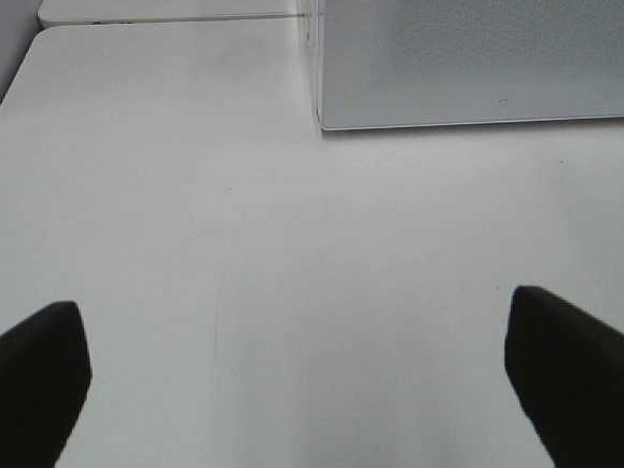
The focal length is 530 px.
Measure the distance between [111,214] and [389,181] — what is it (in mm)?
259

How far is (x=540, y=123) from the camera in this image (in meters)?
0.557

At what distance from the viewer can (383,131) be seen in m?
0.553

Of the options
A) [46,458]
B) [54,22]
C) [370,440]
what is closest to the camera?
[46,458]

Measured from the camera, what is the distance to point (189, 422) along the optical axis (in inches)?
14.17

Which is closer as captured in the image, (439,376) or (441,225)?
(439,376)

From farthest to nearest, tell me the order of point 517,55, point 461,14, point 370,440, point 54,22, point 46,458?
point 54,22 → point 517,55 → point 461,14 → point 370,440 → point 46,458

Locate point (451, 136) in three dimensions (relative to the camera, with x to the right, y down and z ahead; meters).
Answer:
(0.142, -0.100, 0.545)

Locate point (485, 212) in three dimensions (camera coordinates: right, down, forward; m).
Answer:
(0.154, -0.019, 0.478)

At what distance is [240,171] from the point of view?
51.7 centimetres

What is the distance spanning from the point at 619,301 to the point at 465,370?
140 millimetres

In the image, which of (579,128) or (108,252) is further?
(579,128)

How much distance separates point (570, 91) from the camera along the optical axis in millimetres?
521

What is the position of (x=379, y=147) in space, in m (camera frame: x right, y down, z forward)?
(0.069, -0.088, 0.537)

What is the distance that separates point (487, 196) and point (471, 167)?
0.040 m

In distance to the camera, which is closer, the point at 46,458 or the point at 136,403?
the point at 46,458

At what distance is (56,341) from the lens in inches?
4.18

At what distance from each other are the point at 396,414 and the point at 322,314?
0.090 metres

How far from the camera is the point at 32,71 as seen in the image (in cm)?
63.2

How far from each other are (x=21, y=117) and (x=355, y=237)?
0.397 m

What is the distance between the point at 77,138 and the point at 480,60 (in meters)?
0.409

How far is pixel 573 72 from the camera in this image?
1.661 feet

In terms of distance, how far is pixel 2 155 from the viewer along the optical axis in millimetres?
535
